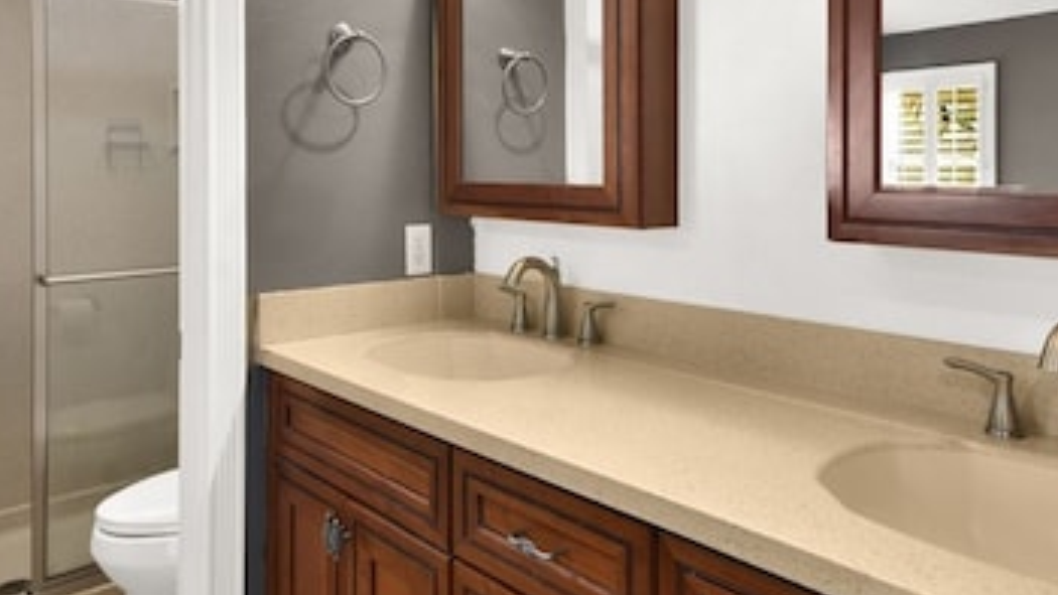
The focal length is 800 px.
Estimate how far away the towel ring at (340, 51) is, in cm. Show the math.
Edge pixels: (349, 23), (349, 109)
Actual span: about 19.8 cm
Apparent span = 109 - 23 = 86 px
Distance = focal length * actual span / apparent span = 800 * 19.8 / 86 = 184.2 cm
